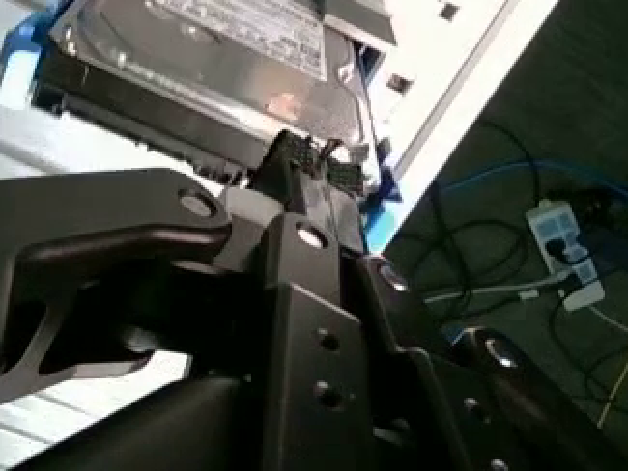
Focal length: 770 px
From the viewpoint of this photo, point x=557, y=29 is one hundred eighteen centimetres away.
Measured in 3D, the distance from point x=557, y=29 to point x=43, y=365 is one hundred twenty centimetres.
Comparing point x=298, y=443 with point x=43, y=365, the object at greater depth is point x=43, y=365.
Between point x=103, y=27 and point x=298, y=443, the distance is sixteen centimetres.
Measured from the camera, point x=190, y=221 is eleven centimetres away.
The camera's distance to point x=288, y=466 comes out to seven centimetres.
As far as I can tell, point x=323, y=51 is twenty-eight centimetres from the camera.
Point x=103, y=27 sits twenty-one centimetres from the camera.
